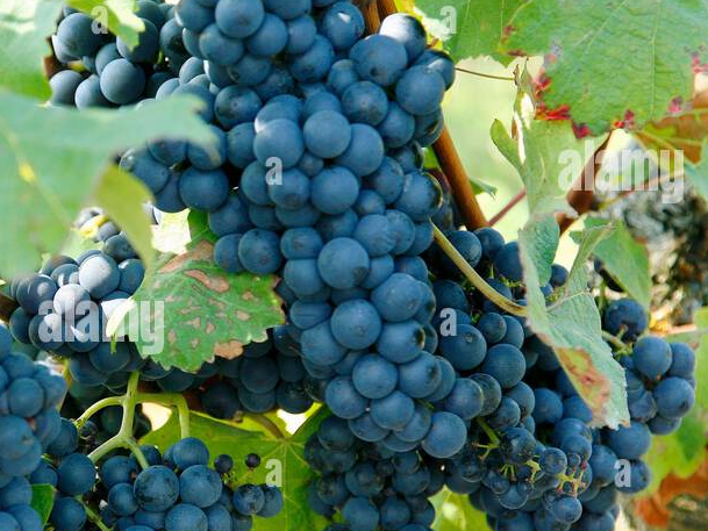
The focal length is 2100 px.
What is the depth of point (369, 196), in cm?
67.4
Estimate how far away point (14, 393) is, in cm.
64.5
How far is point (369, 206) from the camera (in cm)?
67.2
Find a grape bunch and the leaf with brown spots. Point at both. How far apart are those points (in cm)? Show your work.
Grape bunch: pixel (543, 474), depth ≈ 72.3 cm
Leaf with brown spots: pixel (197, 310), depth ≈ 68.8 cm
Offset across the image ≈ 13.3 cm
Depth offset = 72.3 − 68.8 = 3.5 cm
Straight-line distance = √(offset across the image² + depth offset²) = √(13.3² + 3.5²) = 13.8 cm
